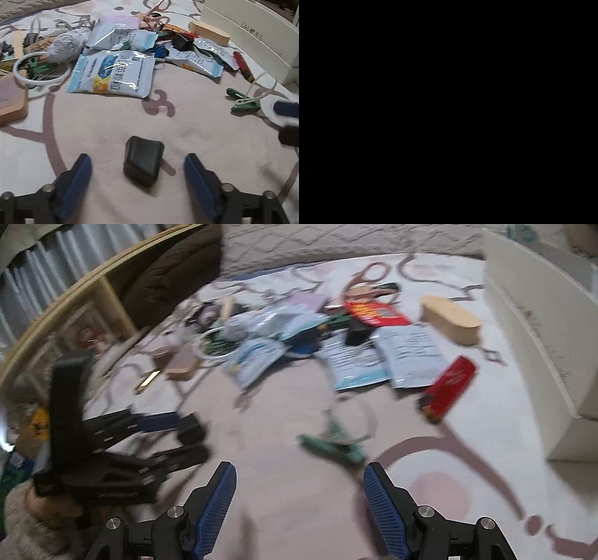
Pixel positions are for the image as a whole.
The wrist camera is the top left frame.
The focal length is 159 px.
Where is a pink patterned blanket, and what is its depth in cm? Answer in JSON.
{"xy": [112, 124], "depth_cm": 14.3}
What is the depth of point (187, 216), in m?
0.091
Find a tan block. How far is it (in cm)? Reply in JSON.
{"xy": [210, 32], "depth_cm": 26.5}
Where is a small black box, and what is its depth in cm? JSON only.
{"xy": [143, 161], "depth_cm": 10.0}
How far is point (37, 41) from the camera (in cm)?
22.3
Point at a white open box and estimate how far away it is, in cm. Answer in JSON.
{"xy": [260, 36], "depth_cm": 22.7}
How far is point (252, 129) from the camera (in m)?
0.142
